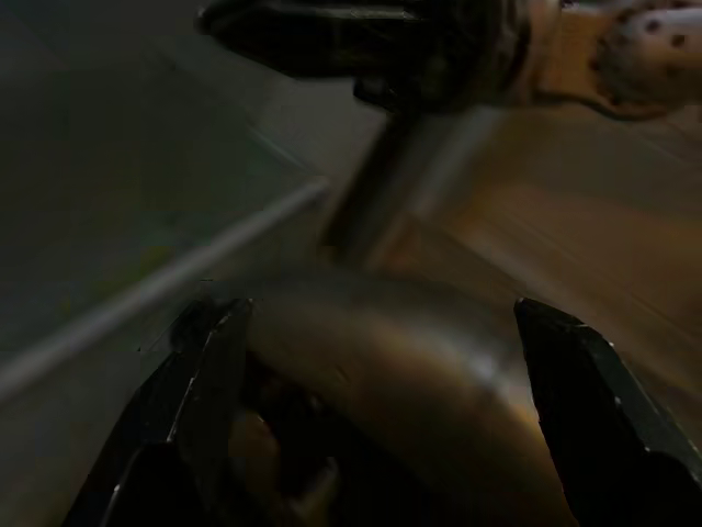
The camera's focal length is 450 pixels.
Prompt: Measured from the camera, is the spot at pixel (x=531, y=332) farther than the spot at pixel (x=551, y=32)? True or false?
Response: False.

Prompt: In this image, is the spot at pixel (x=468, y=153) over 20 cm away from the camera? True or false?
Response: True.

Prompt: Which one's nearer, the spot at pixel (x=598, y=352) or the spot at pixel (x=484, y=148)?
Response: spot at pixel (x=598, y=352)

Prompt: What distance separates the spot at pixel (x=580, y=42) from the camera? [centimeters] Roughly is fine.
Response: 21

